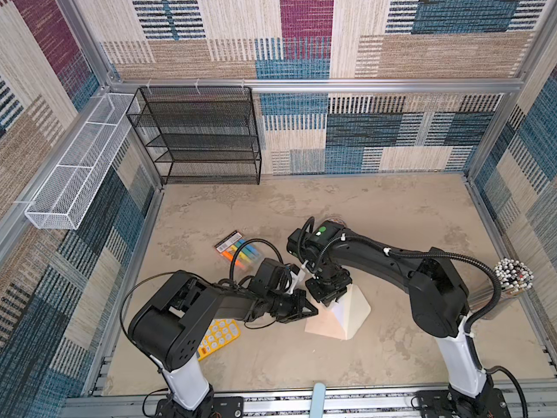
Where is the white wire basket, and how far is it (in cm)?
(61, 202), 71.1 cm
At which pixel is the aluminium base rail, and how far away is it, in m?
(392, 416), 0.748 m
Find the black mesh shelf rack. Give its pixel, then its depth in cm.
(192, 135), 111.2 cm
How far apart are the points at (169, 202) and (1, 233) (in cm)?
58.2
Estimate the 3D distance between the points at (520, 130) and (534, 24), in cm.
28.0
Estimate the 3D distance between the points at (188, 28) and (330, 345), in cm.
89.6
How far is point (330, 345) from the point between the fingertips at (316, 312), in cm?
9.3
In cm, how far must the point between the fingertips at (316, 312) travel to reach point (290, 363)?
14.6
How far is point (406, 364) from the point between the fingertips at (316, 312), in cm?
26.0
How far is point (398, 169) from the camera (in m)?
1.255
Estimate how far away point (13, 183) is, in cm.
64.5
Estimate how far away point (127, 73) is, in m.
0.939
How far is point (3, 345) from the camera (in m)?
0.621
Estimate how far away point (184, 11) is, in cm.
80.7
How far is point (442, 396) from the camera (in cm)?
76.3
